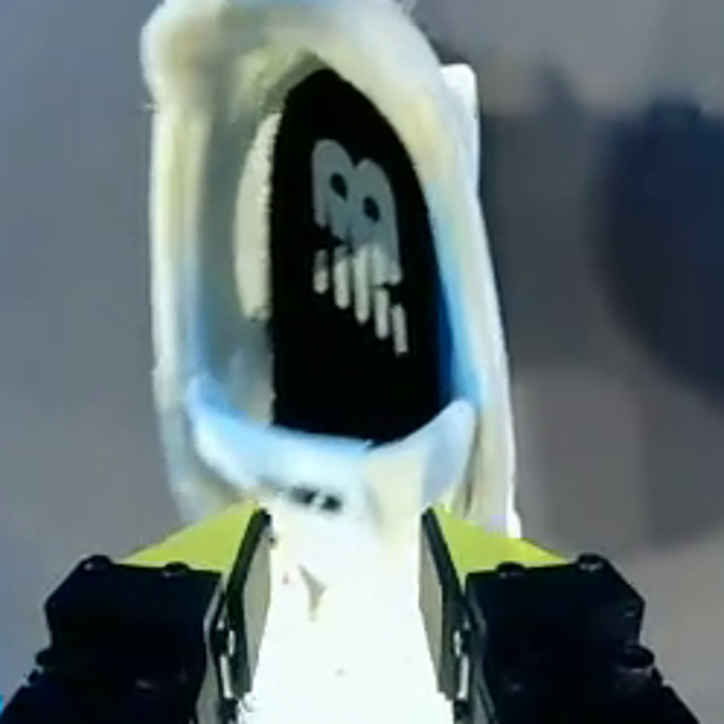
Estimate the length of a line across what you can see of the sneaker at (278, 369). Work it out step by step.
Real size ≈ 7.9 cm
Edges: (154, 380), (504, 350)
Apparent size = √((504 - 154)² + (380 - 350)²) = 351 px
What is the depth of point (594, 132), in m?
0.20
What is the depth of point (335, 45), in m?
0.10
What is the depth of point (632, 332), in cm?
21.0
